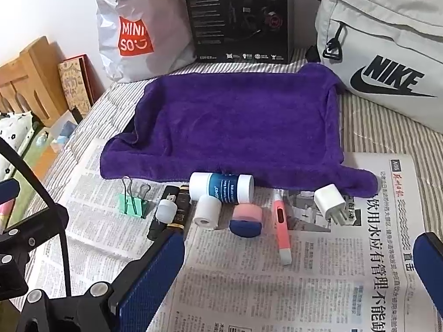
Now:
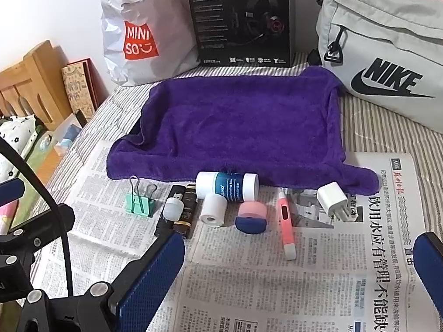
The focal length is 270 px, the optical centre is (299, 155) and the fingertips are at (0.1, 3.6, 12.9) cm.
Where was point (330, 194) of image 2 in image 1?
[328, 196]
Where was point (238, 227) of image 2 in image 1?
[232, 230]
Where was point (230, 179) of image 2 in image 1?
[225, 180]
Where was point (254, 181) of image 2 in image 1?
[248, 183]
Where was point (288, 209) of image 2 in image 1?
[284, 211]
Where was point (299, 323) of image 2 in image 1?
[295, 330]
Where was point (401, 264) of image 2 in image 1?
[400, 270]
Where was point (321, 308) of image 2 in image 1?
[317, 314]
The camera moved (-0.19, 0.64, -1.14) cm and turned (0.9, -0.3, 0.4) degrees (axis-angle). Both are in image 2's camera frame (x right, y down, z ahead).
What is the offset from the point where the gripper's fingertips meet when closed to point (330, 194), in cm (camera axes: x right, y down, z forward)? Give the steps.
In image 1: (328, 196)
Lens distortion: small
Without the rotation = (328, 196) rotated by (-0.9, 0.3, -0.4) degrees = (330, 200)
Disparity in y = 200 - 194 = 6 px, too small to triangulate
Depth by eye: about 31.4 cm
Right of the camera = (x - centre x) * depth / focal length = (330 - 299) * 31.4 / 270 = 3.6 cm
Down from the camera = (y - centre y) * depth / focal length = (194 - 155) * 31.4 / 270 = 4.5 cm
Offset = (right, down, depth) - fingertips = (3.6, 4.5, 31.4) - (0.1, 3.6, 12.9) = (3.5, 0.9, 18.5) cm
Between the fingers? no
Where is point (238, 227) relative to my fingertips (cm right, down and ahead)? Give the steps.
In image 1: (232, 230)
Lens distortion: small
Without the rotation = (232, 230) rotated by (-0.9, 0.3, -0.4) degrees = (234, 235)
Disparity in y = 235 - 227 = 8 px, too small to triangulate
Depth by eye: about 29.9 cm
Right of the camera: about -7.1 cm
Down from the camera: about 8.4 cm
Offset = (right, down, depth) - fingertips = (-7.1, 8.4, 29.9) - (0.1, 3.6, 12.9) = (-7.2, 4.8, 17.0) cm
Between the fingers? no
